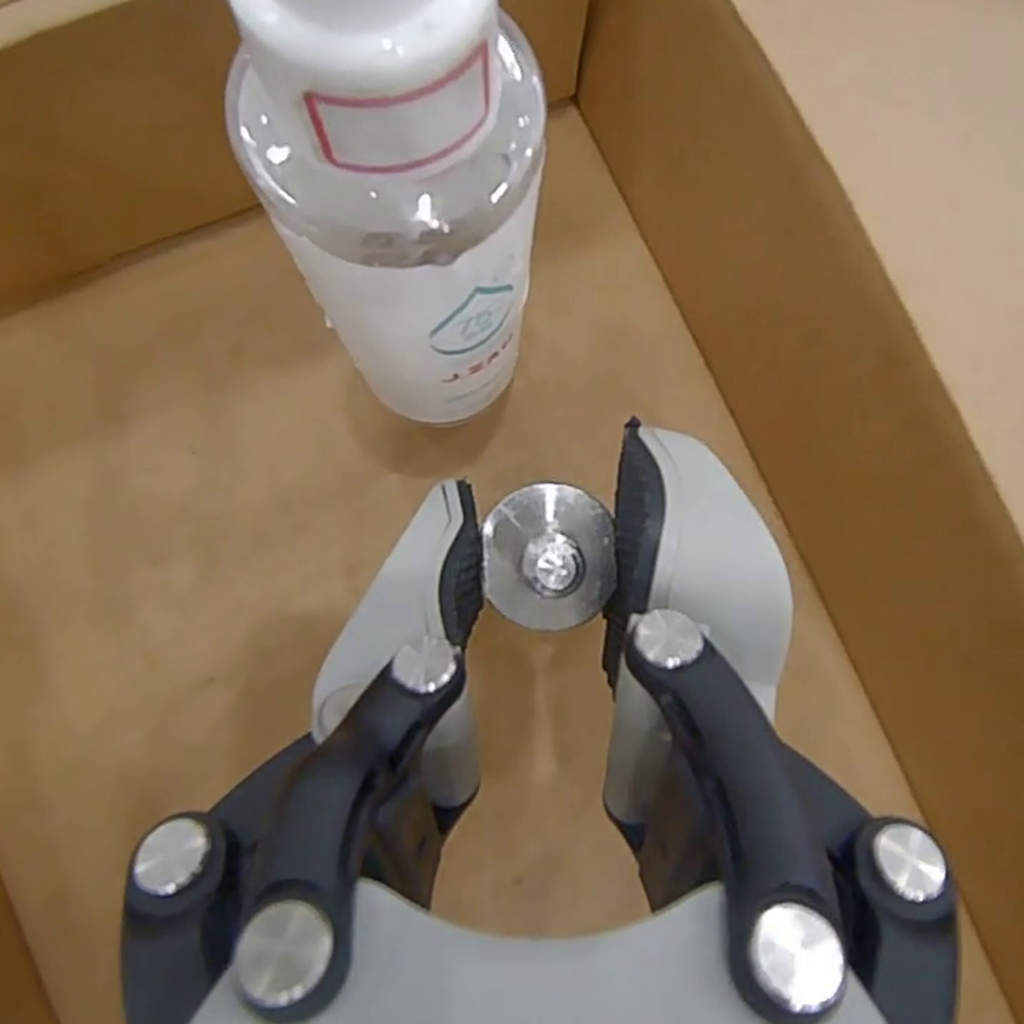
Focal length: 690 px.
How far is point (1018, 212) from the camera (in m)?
0.147
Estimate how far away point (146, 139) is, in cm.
14.4
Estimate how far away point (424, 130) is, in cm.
7.2
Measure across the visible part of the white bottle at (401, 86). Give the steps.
Actual span ≈ 3.8 cm
Edges: (228, 94), (541, 81)
Span in pixels = √((541 − 228)² + (94 − 81)²) = 313 px
